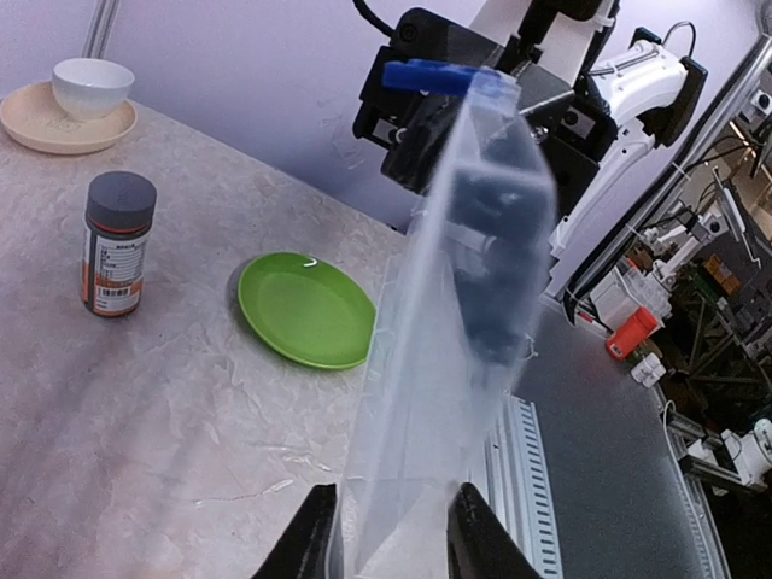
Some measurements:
1. Find the left/right offset of the pill bottle near x=122, y=198 relative to the tips of the gripper. Use mm. Leave out the unit. Positive means right.
-178
2. how far left or right do the fingers have to go to be in line with the green plate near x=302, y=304
Use mm. Leave out the unit. Use signs: + is right.
-85
3. What forward distance along the tool axis separates the fingertips from the pill bottle near x=122, y=198, in mm? Leave out the unit.
185
